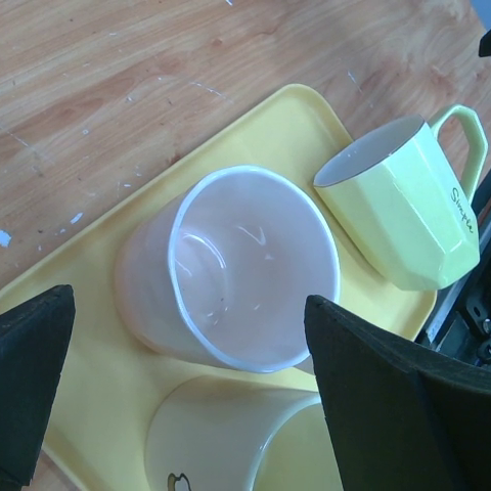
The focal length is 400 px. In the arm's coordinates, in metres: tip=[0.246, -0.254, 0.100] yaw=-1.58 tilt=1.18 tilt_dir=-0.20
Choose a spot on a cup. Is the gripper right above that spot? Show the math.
Cup: at (391, 188)
Spot straight below the gripper: (176, 301)
Error right in the picture ≈ 0.150 m
Error up in the picture ≈ 0.084 m
Picture right, in the arm's axes = (cos(yaw), sin(yaw)) = (cos(-1.58), sin(-1.58)) = (-0.009, -1.000)
Picture up, in the arm's axes = (-sin(yaw), cos(yaw)) = (1.000, -0.009)
Move = error right × picture right + error up × picture up = 0.150 × (-0.009, -1.000) + 0.084 × (1.000, -0.009) = (0.083, -0.151) m
Goal = tip + move = (0.246, -0.254) + (0.083, -0.151) = (0.329, -0.405) m
Length of the move = √(0.083² + (-0.151)²) = 0.172 m
Lined up (within 0.02 m)? 0.172 ≥ 0.02, so no
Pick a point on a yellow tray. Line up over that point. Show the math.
Yellow tray: at (116, 383)
Spot straight below the gripper: (176, 301)
Error right in the picture ≈ -0.001 m
Error up in the picture ≈ -0.036 m
Picture right, in the arm's axes = (cos(yaw), sin(yaw)) = (cos(-1.58), sin(-1.58)) = (-0.009, -1.000)
Picture up, in the arm's axes = (-sin(yaw), cos(yaw)) = (1.000, -0.009)
Move = error right × picture right + error up × picture up = -0.001 × (-0.009, -1.000) + (-0.036) × (1.000, -0.009) = (-0.036, 0.001) m
Goal = tip + move = (0.246, -0.254) + (-0.036, 0.001) = (0.210, -0.253) m
Length of the move = √((-0.036)² + 0.001²) = 0.036 m
Lined up already (within 0.02 m)? 0.036 ≥ 0.02, so no
